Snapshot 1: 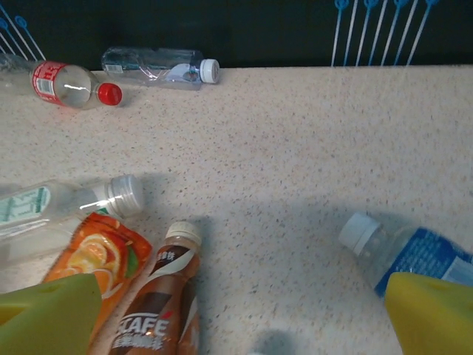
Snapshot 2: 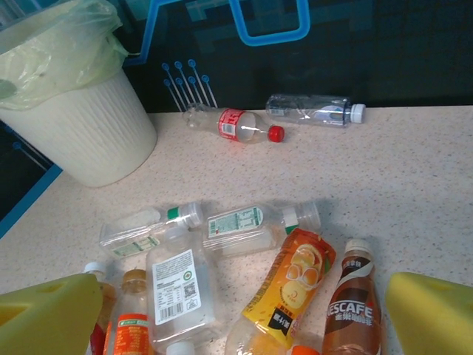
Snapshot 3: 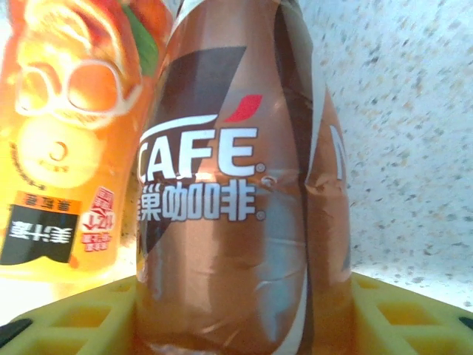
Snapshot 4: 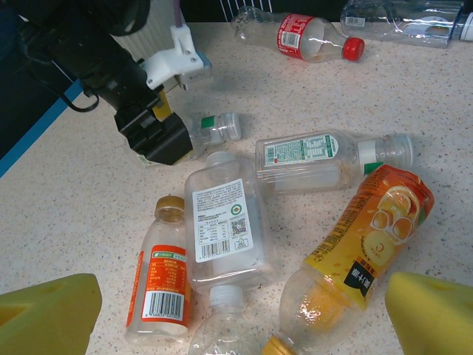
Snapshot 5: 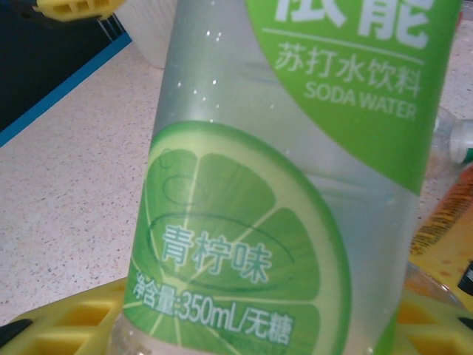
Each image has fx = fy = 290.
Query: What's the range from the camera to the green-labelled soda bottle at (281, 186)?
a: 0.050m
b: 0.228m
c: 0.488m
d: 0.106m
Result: a
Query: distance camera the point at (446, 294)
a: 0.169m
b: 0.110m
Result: a
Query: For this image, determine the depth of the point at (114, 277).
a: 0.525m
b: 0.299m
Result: b
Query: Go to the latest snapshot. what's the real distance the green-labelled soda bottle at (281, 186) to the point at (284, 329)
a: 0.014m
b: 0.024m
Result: b
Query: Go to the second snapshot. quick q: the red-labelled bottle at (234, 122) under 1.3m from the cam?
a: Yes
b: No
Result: a
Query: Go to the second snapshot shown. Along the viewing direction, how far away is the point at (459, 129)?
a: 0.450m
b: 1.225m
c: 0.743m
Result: a
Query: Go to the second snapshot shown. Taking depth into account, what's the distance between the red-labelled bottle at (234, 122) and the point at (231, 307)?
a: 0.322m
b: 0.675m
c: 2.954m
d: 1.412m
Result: a
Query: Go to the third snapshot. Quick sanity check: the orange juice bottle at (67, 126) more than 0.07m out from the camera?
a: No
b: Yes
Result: b
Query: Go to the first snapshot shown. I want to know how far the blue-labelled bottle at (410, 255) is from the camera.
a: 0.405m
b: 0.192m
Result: b
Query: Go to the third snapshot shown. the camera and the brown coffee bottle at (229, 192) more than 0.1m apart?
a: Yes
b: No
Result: b
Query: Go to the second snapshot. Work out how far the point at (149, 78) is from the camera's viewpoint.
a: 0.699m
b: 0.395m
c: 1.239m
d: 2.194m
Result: a
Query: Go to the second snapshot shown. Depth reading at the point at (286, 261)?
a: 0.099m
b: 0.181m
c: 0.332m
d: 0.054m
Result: c
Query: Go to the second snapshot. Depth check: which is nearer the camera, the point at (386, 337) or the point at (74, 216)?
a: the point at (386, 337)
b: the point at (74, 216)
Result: a
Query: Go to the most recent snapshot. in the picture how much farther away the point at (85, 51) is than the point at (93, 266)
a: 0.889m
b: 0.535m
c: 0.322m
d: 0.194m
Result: c
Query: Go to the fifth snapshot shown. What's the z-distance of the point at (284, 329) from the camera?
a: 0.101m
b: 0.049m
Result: b
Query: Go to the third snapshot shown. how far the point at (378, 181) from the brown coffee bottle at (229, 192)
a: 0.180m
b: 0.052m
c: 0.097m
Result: c
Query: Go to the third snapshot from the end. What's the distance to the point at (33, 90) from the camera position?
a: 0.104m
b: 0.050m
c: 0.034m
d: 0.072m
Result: a
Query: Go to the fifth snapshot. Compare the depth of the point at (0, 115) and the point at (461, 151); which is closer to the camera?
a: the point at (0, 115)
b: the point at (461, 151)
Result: b
